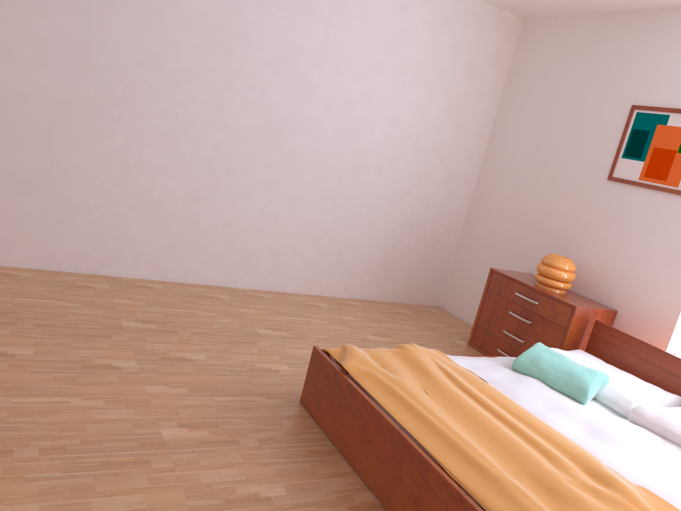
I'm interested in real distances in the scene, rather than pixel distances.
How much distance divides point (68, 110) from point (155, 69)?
590 mm

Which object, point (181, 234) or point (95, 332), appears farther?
point (181, 234)

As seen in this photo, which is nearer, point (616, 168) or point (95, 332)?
point (95, 332)

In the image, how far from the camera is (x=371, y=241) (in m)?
4.91

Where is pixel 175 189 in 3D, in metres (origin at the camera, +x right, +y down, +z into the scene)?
(-1.14, -0.45, 4.05)

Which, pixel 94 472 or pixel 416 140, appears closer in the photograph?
pixel 94 472

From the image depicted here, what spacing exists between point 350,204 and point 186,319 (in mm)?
1717

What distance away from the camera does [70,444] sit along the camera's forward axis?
6.94 feet

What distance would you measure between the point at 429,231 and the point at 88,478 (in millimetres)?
3712

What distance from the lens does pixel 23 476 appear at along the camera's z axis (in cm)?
189

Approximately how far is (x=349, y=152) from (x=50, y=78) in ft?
6.90

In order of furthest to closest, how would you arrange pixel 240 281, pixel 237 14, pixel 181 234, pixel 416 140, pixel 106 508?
pixel 416 140, pixel 240 281, pixel 181 234, pixel 237 14, pixel 106 508

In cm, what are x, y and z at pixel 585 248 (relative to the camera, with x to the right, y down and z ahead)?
(174, -5, 418)

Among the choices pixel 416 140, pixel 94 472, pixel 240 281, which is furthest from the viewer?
pixel 416 140

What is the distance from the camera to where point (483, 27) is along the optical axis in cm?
481

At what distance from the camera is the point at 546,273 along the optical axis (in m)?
4.03

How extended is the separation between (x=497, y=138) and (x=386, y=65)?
1226 millimetres

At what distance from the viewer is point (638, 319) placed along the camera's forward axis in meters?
3.77

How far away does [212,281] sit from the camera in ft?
14.3

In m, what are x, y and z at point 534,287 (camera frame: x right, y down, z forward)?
(1.32, 0.22, 4.02)

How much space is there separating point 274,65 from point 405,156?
1.32m

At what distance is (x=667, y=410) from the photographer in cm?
286

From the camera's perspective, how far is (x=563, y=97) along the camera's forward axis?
4.50 m
